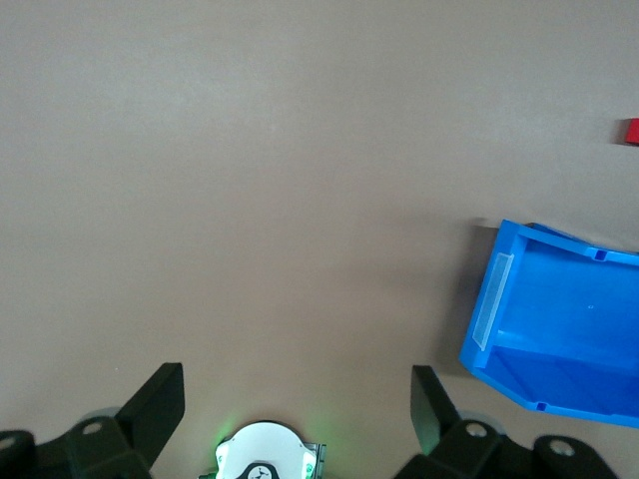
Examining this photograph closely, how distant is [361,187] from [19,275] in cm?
60.1

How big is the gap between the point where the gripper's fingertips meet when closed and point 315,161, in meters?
0.47

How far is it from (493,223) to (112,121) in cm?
61.6

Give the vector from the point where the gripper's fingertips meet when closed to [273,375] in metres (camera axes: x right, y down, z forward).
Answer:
(-0.078, 0.173, 0.524)

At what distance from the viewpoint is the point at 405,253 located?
62.8 centimetres

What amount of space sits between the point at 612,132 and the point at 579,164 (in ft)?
0.20

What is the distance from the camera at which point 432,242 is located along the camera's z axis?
62.3 cm

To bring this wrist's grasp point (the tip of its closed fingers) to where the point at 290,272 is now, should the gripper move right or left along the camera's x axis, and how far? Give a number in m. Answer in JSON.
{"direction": "left", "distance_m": 0.043}

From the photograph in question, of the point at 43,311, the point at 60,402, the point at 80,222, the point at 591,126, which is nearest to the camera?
the point at 591,126

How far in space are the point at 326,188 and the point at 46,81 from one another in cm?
45.4

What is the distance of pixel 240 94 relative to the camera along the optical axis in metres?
0.58

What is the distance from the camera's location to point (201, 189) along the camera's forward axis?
0.61 m

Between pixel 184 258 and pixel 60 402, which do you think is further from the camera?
pixel 60 402

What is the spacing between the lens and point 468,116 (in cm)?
57.4

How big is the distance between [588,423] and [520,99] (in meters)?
0.58

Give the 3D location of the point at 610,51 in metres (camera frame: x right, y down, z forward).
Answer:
(0.410, -0.274, 0.547)

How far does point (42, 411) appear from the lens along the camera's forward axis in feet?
2.37

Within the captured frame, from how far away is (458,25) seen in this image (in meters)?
0.55

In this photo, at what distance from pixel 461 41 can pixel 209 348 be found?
63.4 centimetres

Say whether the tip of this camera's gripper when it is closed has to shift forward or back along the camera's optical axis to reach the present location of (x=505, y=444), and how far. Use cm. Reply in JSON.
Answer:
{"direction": "back", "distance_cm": 5.9}

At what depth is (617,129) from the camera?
0.57 metres

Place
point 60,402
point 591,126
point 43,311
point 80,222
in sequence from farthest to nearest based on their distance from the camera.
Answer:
point 60,402, point 43,311, point 80,222, point 591,126

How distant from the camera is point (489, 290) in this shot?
595 millimetres

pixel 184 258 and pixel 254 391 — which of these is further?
pixel 254 391

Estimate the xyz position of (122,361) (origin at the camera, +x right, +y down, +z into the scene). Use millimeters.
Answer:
(-360, 212, 691)

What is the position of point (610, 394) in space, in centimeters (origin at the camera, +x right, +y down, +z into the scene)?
(43.8, 22.9, 58.3)

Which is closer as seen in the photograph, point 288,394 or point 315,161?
point 315,161
